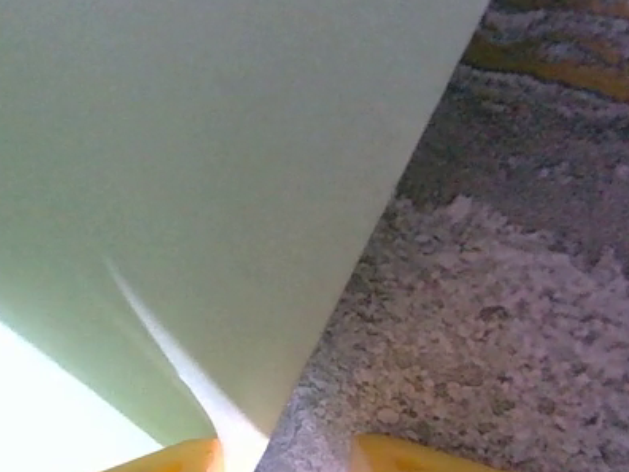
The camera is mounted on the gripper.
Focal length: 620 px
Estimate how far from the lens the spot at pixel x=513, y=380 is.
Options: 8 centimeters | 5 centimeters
8 centimeters
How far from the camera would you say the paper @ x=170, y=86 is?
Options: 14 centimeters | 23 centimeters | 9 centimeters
9 centimeters
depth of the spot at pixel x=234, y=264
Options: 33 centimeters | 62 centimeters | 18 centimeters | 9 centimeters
9 centimeters
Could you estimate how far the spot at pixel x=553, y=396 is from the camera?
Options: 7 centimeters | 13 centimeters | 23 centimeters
7 centimeters
